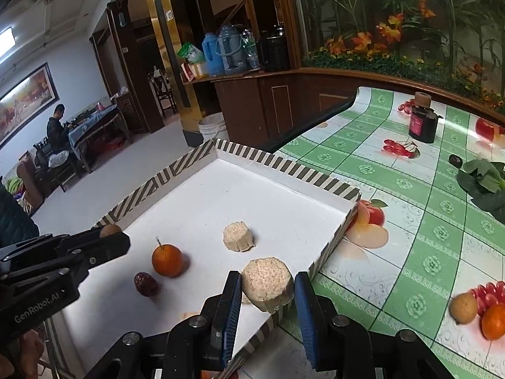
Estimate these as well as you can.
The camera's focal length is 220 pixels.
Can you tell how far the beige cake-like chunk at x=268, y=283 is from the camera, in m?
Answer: 0.115 meters
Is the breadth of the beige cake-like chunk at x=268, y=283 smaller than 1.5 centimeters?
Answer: No
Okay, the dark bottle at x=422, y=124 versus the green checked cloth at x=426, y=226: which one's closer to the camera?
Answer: The green checked cloth
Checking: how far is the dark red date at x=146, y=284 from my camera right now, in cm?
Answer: 18.6 centimeters
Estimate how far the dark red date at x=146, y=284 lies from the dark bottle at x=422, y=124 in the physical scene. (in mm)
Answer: 486 millimeters
